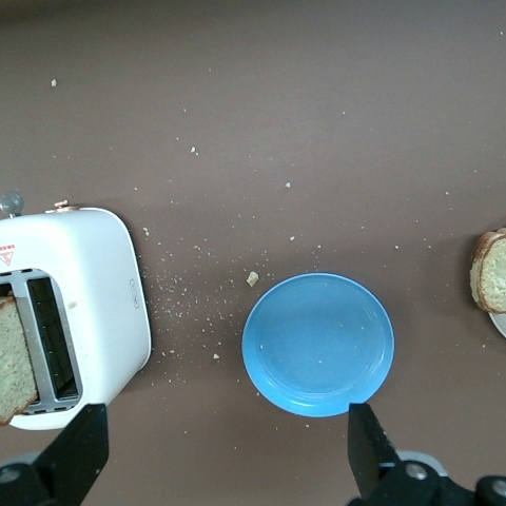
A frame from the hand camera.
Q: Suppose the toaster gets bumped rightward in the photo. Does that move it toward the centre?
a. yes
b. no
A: a.
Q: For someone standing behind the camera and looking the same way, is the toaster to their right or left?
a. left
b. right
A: a.
